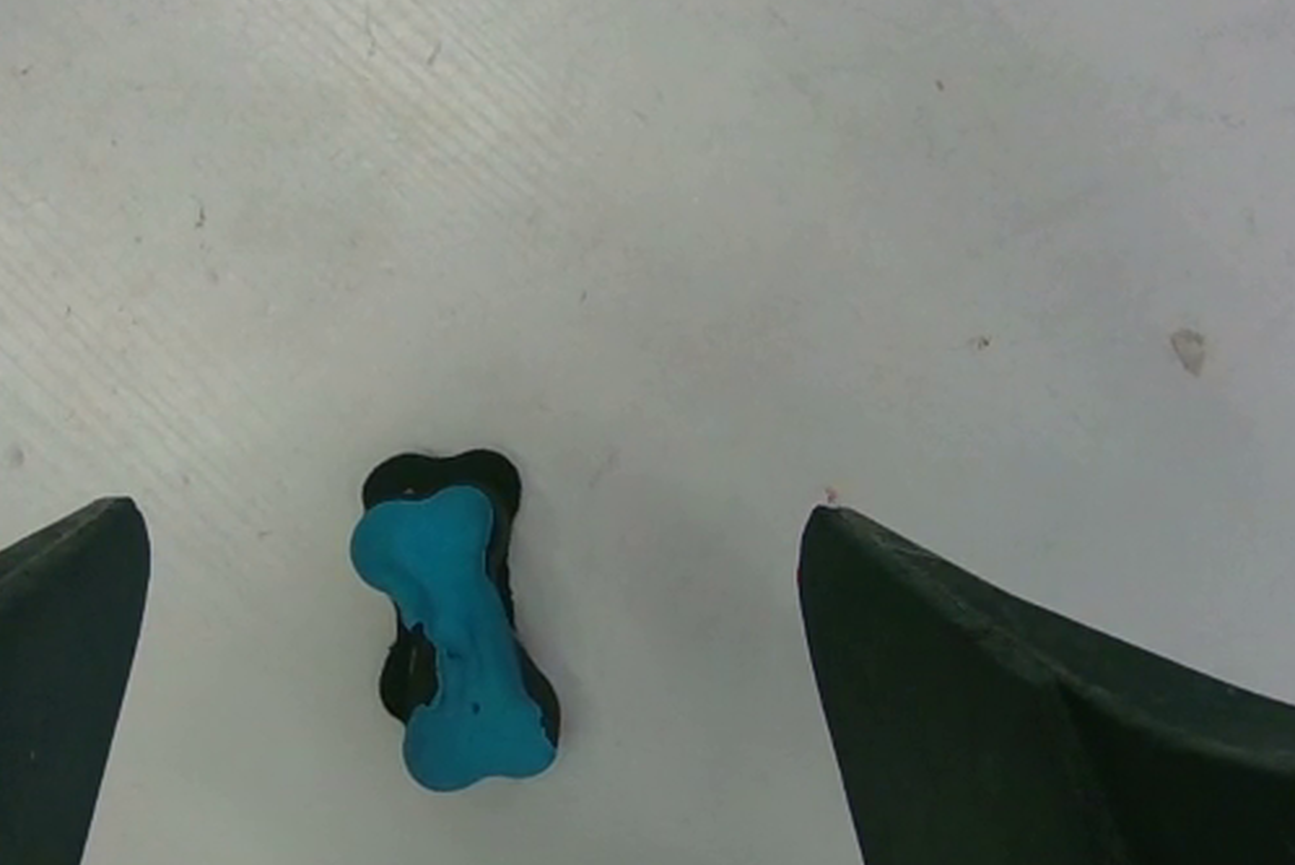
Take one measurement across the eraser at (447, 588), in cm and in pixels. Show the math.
Real size: about 7.8 cm
Edges: (424, 456), (481, 780)
Size in pixels = sqrt((481 - 424)^2 + (780 - 456)^2) = 329 px
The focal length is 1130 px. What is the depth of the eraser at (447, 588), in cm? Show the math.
Depth = focal length * real size / size in pixels = 1130 * 7.8 / 329 = 26.8 cm
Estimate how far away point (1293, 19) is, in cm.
27.2
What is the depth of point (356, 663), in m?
0.284
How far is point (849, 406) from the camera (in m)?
0.280
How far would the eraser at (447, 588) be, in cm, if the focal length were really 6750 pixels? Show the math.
Depth = focal length * real size / size in pixels = 6750 * 7.8 / 329 = 160.0 cm
